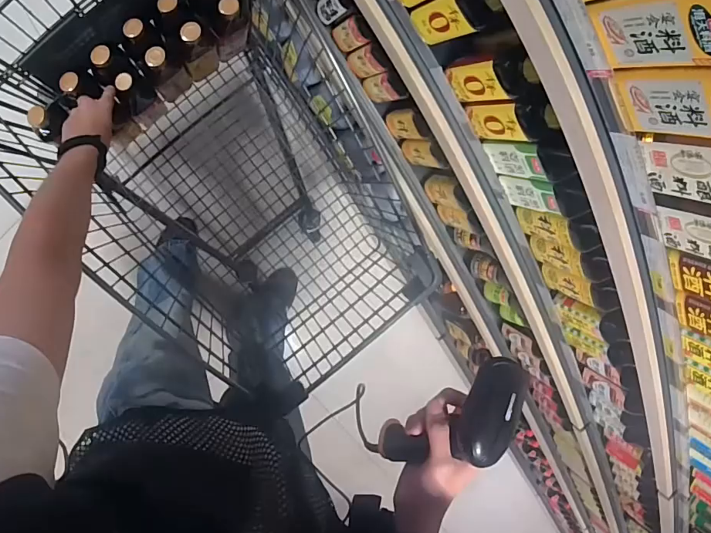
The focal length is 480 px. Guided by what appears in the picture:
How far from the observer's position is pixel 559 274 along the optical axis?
2.399 feet

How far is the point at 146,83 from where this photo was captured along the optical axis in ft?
2.147

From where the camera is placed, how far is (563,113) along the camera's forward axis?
42.3 cm

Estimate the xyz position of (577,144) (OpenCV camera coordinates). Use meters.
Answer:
(0.223, -0.123, 0.432)

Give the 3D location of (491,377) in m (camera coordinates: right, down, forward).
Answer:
(0.123, 0.100, 0.410)

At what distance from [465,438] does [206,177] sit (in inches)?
28.07

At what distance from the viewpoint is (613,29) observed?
0.328 metres

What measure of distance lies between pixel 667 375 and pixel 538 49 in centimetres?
49.3

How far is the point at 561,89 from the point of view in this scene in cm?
40.3

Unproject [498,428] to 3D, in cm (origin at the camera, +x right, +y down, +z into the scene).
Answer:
(12.7, 14.5, 39.4)

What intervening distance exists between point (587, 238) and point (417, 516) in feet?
1.488

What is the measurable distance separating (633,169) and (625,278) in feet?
0.464

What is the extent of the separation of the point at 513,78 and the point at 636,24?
228mm

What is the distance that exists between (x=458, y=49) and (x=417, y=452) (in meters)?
0.556

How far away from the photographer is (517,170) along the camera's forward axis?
64.2 centimetres

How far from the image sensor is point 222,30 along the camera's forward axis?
2.219 feet

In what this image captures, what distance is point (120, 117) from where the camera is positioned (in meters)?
0.665

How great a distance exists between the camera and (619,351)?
72.0 centimetres
